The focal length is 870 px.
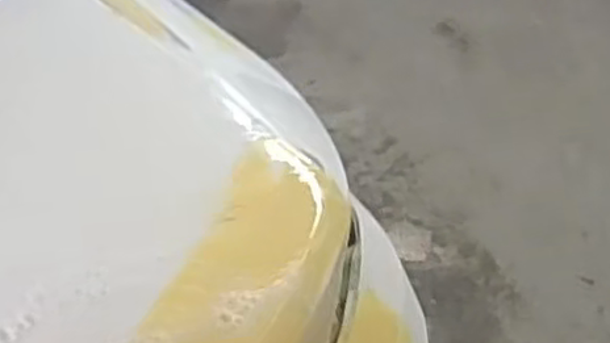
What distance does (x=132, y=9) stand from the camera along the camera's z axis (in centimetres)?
65.1

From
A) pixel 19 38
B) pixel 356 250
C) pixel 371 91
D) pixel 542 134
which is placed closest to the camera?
pixel 19 38

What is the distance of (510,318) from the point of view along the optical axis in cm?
181.3

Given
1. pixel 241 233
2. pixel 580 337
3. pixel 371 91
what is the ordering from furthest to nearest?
pixel 371 91, pixel 580 337, pixel 241 233

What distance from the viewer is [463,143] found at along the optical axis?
86.87 inches

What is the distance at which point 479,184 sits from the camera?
84.27 inches

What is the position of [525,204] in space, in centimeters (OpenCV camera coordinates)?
(53.6, 8.0, 206.7)

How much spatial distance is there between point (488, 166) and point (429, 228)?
0.277m

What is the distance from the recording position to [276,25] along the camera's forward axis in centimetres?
262.0

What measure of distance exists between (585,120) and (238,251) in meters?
1.888

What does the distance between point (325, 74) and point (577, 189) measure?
33.13 inches

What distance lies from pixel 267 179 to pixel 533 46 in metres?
2.020

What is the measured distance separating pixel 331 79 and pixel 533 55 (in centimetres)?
58.1

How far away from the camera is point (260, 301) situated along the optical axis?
1.535 feet

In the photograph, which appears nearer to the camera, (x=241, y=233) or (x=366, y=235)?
(x=241, y=233)

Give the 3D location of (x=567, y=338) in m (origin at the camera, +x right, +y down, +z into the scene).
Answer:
(0.549, 0.349, 1.773)

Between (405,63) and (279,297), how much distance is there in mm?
1968

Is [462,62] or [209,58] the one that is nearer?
[209,58]

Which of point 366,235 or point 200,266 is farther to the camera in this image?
point 366,235

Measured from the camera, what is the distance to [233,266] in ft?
1.598

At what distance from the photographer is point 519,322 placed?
1805mm

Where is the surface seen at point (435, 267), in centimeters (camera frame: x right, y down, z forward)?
(29.5, 21.5, 192.8)

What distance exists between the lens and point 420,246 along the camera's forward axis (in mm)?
1969
